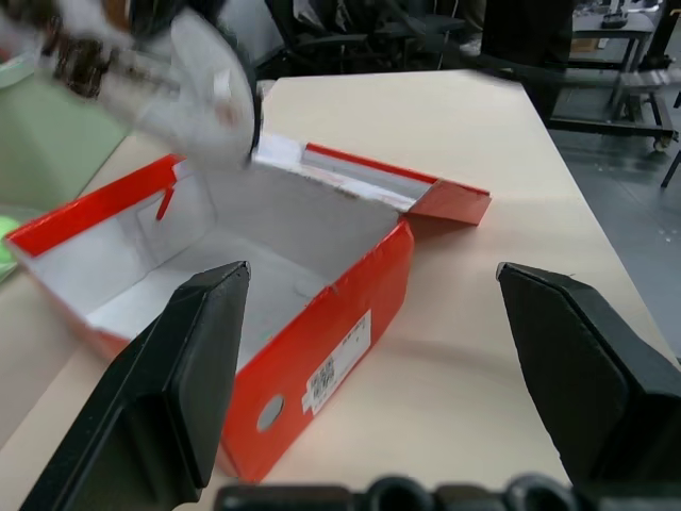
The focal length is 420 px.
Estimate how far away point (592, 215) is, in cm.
35.2
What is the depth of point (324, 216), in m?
0.282
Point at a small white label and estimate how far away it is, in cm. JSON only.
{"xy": [337, 363], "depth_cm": 23.2}
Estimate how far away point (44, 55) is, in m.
0.197
